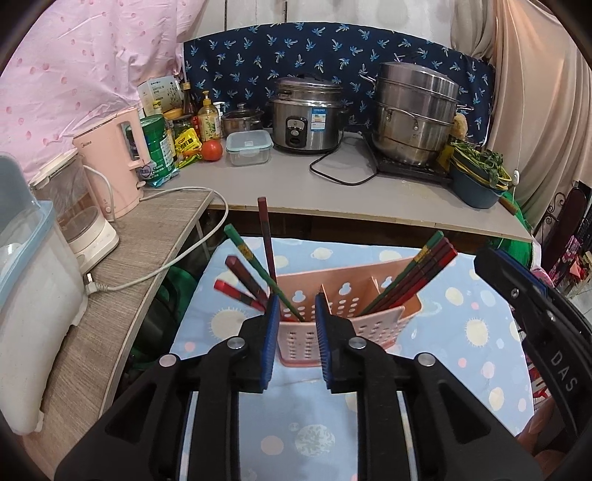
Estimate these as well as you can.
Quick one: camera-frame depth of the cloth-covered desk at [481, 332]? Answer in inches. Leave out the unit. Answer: 11.9
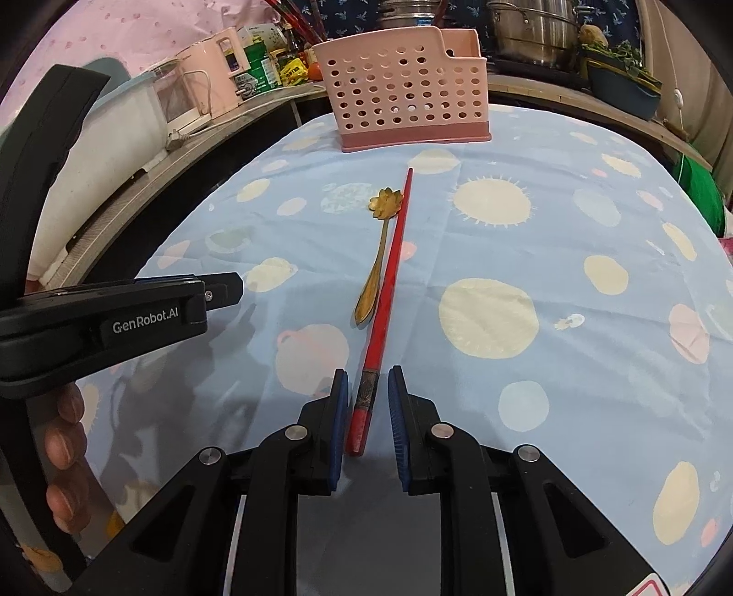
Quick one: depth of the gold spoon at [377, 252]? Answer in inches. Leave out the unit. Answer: 7.2
